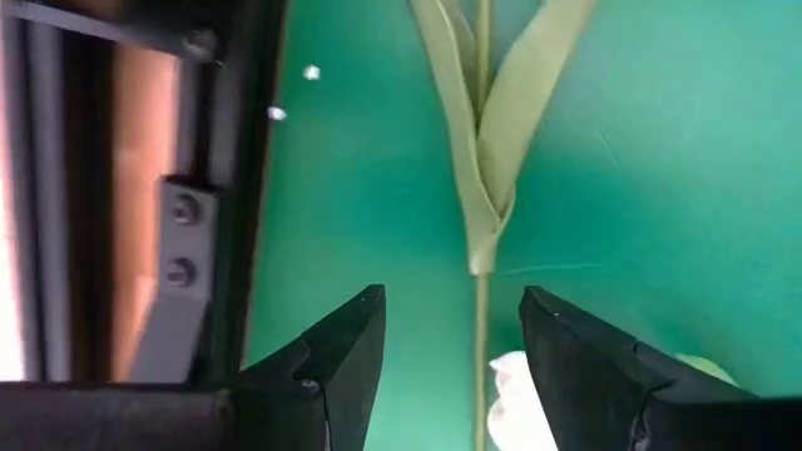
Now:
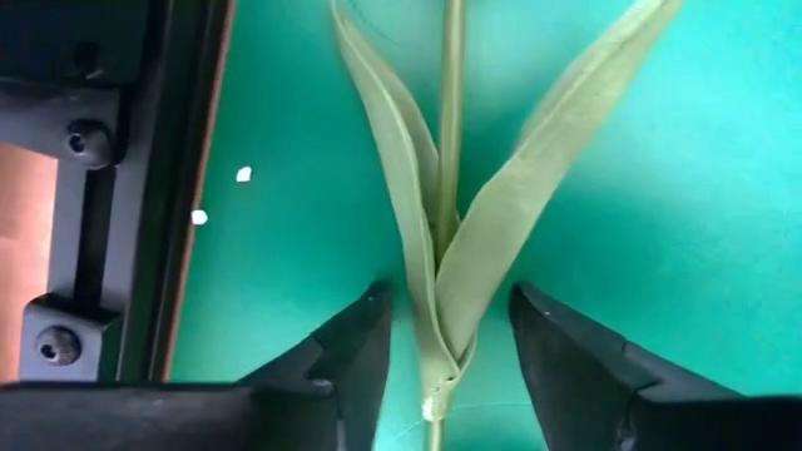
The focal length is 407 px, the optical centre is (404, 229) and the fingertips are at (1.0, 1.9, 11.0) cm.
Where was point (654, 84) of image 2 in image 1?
out of view
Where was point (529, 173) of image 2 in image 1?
[549, 34]
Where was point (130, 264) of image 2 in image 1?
[232, 149]
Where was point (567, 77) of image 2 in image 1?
out of view
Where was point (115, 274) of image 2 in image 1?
[221, 158]
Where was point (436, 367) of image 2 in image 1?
[481, 223]
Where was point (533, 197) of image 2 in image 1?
[553, 52]
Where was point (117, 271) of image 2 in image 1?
[222, 155]
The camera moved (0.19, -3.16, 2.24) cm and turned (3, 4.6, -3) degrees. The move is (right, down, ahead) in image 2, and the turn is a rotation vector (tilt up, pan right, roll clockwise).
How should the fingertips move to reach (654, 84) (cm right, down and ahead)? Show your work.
In image 1: out of view, so can't triangulate
Depth ≈ 9.3 cm
Right of the camera = (x − centre x) × depth ÷ focal length = (654 − 404) × 9.3 ÷ 407 = 5.7 cm
Down from the camera = (y − centre y) × depth ÷ focal length = (84 − 229) × 9.3 ÷ 407 = -3.3 cm
From the fingertips = (right, down, depth) − fingertips = (5.7, -3.3, 9.3) − (1.0, 1.9, 11.0) = (4.7, -5.2, -1.7) cm
Is that point where the fingertips would close? no
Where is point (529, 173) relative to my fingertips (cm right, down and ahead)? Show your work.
In image 1: (549, 34)
Lens distortion: small
Corrected for the turn = (549, 34) rotated by (-3, -4.6, 3) degrees = (519, 71)
Shift in y = 71 − 173 = -102 px
Pixels from centre = 71 − 229 = -158 px
Depth = (focal length × move down − pixels from centre × move ahead) ÷ shift = (407 × (-3.16) − (-158) × 2.24) ÷ (-102) = (-1286.12 − (-353.92)) ÷ (-102) = -932.2 ÷ (-102) = 9.1 cm
Right of the camera = (x − centre x) × depth ÷ focal length = (529 − 404) × 9.1 ÷ 407 = 2.8 cm
Down from the camera = (y − centre y) × depth ÷ focal length = (173 − 229) × 9.1 ÷ 407 = -1.3 cm
From the fingertips = (right, down, depth) − fingertips = (2.8, -1.3, 9.1) − (1.0, 1.9, 11.0) = (1.8, -3.2, -1.9) cm
Is that point where the fingertips would close? no
